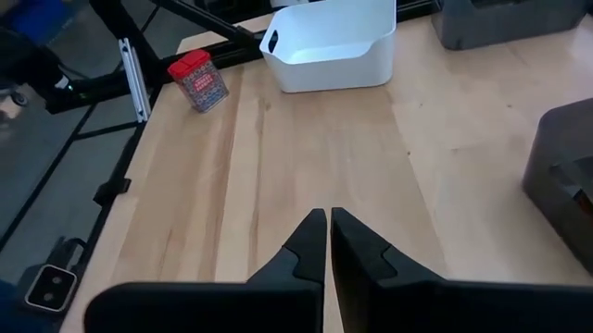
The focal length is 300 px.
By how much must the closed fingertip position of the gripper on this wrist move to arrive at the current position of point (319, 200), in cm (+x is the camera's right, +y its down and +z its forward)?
(1.5, 2.0, 24.2)

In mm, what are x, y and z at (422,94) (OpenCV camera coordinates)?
(173, -101, 415)

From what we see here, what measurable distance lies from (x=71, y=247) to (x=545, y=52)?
0.679m

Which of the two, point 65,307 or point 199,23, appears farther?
point 199,23

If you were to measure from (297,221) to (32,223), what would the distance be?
214.1cm

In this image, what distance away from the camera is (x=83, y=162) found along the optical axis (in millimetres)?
2025

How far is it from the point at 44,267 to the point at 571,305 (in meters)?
0.444

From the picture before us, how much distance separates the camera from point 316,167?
15.09 inches

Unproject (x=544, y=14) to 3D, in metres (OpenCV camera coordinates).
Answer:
(0.330, -0.205, 0.398)

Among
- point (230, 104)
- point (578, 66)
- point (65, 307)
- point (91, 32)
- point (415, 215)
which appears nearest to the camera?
point (415, 215)

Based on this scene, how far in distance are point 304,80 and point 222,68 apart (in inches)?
8.92

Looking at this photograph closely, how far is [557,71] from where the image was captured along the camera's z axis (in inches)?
14.87

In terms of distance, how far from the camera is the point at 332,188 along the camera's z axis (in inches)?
14.09

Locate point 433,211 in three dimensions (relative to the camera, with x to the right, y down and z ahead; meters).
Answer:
(0.140, 0.046, 0.308)

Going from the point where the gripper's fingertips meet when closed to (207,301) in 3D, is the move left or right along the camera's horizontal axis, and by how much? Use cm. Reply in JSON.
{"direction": "left", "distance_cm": 2.1}

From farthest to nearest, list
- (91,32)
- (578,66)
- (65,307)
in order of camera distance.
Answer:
1. (91,32)
2. (578,66)
3. (65,307)

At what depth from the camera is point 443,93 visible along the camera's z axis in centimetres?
40.4

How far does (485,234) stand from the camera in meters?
0.281

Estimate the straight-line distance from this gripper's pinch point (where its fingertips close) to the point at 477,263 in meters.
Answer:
0.229

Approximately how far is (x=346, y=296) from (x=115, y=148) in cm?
232.0

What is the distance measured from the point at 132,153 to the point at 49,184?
2006 millimetres

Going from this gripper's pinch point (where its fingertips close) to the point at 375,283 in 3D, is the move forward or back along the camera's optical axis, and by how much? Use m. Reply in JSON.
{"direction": "back", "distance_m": 0.051}

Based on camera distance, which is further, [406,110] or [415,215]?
[406,110]

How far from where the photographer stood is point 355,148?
38.6cm

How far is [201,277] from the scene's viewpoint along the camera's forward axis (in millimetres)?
330

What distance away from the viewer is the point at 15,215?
1855 millimetres

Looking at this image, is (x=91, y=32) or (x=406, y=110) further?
(x=91, y=32)
